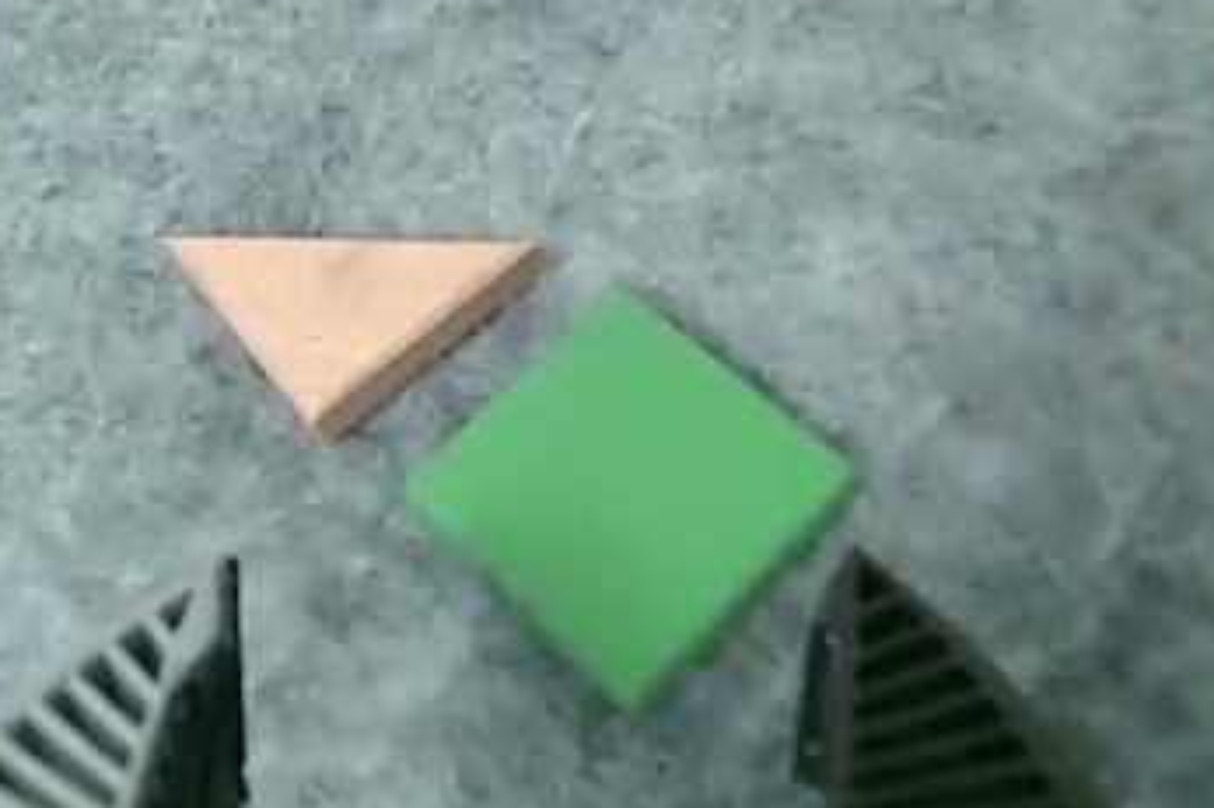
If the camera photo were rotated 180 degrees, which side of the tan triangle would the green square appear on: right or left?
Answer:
left
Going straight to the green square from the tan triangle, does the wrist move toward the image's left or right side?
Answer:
right
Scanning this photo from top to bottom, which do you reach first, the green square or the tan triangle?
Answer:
the tan triangle
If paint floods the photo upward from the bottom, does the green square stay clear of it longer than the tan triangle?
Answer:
no
